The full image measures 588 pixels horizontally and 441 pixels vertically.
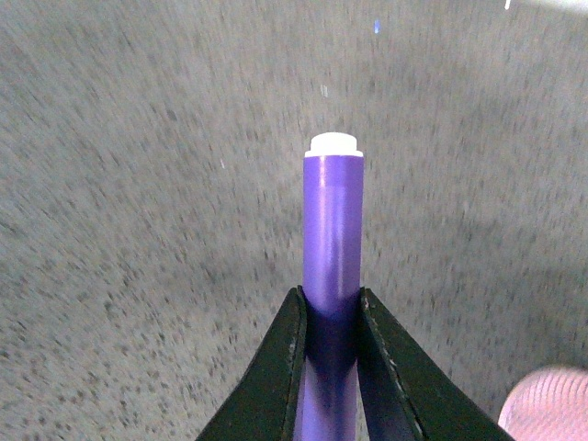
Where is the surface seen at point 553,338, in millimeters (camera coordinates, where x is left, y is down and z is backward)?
(-122, 53, -170)

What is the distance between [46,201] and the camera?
150 millimetres

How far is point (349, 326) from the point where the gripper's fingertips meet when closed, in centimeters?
1.3

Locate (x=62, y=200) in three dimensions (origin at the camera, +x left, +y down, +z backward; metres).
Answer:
(0.096, -0.011, -0.151)

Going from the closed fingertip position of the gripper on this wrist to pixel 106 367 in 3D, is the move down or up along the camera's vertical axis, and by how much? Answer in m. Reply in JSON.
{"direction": "down", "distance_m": 0.032}

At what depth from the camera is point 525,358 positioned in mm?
165

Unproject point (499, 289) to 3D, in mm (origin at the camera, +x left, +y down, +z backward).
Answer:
(-98, 30, -173)

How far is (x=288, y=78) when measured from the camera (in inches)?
7.27

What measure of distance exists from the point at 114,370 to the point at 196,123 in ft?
0.360

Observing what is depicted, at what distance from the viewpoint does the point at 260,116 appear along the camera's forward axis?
17.6 centimetres

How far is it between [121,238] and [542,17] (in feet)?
0.895

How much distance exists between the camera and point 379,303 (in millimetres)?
94

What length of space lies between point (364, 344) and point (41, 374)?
0.404 feet

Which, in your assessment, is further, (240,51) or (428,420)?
(240,51)

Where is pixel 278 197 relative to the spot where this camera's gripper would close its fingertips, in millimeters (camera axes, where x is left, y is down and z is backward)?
(16, -35, -65)

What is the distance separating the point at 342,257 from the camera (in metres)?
0.089

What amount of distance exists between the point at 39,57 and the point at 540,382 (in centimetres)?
26.9

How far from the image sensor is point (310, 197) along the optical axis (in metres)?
0.092

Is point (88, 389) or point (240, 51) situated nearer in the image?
point (88, 389)

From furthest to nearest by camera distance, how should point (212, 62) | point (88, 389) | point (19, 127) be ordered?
point (212, 62), point (19, 127), point (88, 389)

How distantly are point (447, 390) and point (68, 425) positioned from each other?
0.134 meters

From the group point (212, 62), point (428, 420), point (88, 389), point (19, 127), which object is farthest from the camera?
point (212, 62)

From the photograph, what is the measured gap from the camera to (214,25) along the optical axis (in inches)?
7.30

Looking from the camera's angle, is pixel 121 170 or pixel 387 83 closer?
pixel 121 170

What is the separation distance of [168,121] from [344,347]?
5.13 inches

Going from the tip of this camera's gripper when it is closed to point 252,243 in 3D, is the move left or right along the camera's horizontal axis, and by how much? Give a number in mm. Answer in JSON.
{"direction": "left", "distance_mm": 27}

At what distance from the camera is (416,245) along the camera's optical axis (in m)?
0.173
